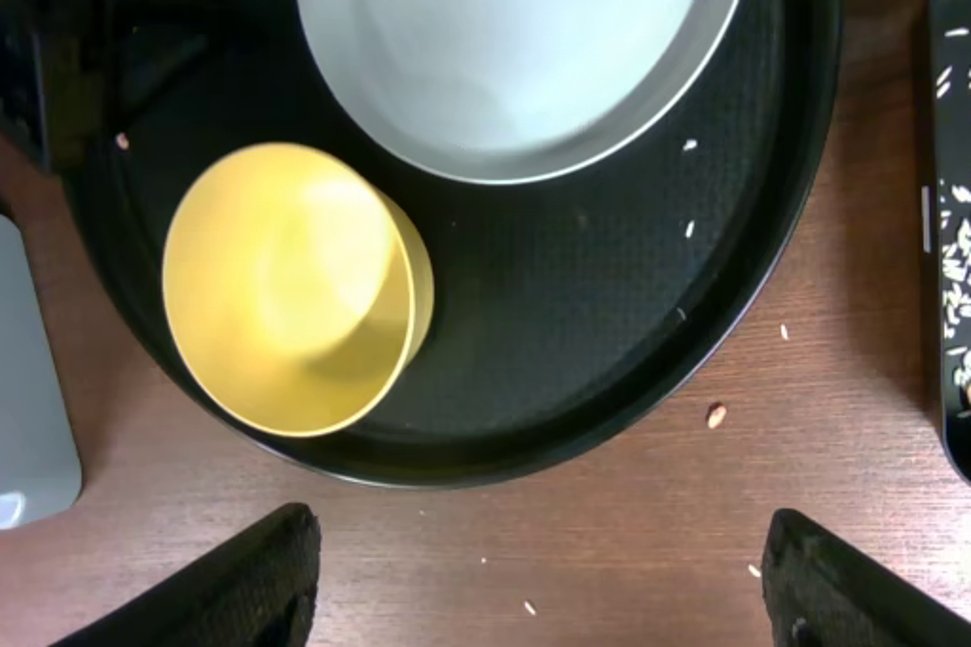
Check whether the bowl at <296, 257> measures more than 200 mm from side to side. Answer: No
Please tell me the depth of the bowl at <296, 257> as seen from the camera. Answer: 0.295 m
